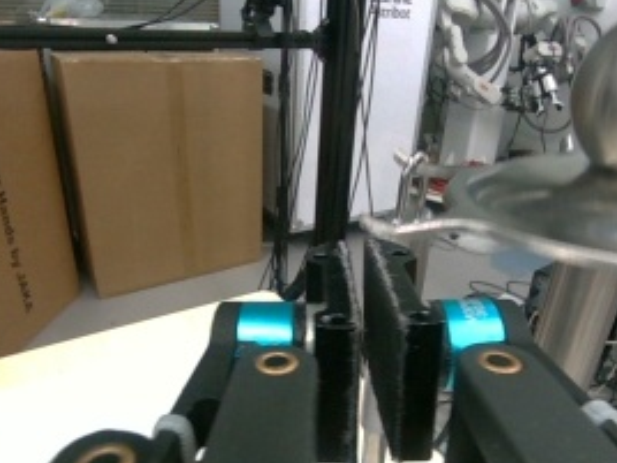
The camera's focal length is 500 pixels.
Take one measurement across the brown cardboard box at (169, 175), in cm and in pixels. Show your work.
Physical size ≈ 74.7 cm
Opposite edges: (74, 175), (261, 175)
Size in the image = 261 - 74 = 187 px
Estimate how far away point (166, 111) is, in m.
1.818
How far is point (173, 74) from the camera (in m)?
1.781
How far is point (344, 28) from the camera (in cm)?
133.0
